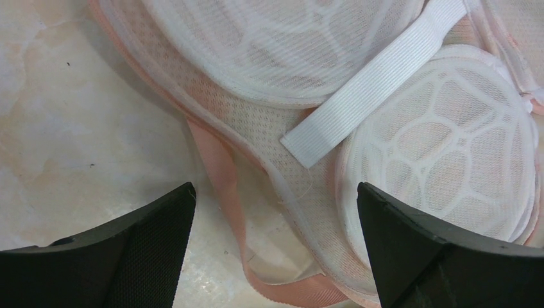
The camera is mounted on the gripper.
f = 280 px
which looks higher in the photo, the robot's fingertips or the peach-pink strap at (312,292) The robot's fingertips.
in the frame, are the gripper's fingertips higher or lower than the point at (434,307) Higher.
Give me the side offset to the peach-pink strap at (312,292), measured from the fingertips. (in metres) Right: 0.024 m.
